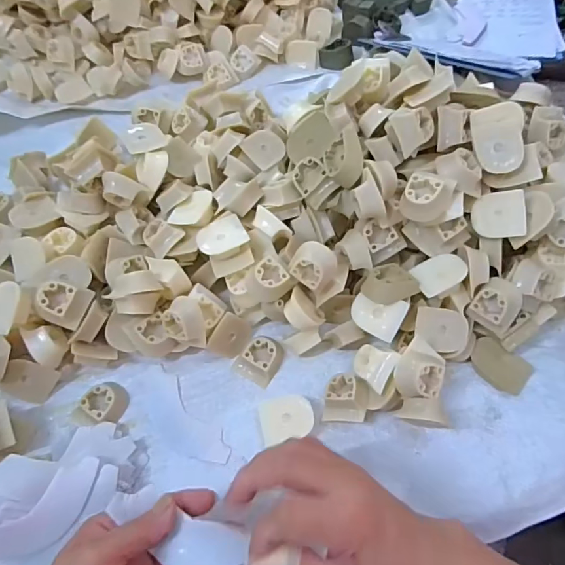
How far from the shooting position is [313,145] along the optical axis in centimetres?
47.2

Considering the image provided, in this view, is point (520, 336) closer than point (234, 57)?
Yes

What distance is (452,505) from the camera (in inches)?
15.93

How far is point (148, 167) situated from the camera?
1.556 feet

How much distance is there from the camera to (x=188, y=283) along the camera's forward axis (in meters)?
0.453

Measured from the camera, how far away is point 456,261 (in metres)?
0.444

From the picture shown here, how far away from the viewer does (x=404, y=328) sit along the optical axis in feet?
1.498

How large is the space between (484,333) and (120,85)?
0.581m

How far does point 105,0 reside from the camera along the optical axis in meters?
0.610

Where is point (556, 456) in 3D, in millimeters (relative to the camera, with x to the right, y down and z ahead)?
(252, 160, 419)

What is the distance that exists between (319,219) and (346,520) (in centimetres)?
29.4

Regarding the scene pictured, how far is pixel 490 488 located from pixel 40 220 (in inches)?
20.70

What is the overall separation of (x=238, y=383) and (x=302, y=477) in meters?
0.193

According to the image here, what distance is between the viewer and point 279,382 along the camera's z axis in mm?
457

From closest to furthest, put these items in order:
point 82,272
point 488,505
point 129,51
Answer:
point 488,505 → point 82,272 → point 129,51

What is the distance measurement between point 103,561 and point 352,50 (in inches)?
26.78

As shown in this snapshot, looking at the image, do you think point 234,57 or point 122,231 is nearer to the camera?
point 122,231

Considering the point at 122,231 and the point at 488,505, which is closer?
the point at 488,505

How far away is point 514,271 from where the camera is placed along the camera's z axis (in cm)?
43.5

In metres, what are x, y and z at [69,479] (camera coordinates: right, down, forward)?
(-0.179, 0.165, 0.381)

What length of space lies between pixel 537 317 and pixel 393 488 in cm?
21.6

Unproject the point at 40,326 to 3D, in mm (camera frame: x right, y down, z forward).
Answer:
(-235, 43, 440)

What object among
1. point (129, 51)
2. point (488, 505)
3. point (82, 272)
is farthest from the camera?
point (129, 51)
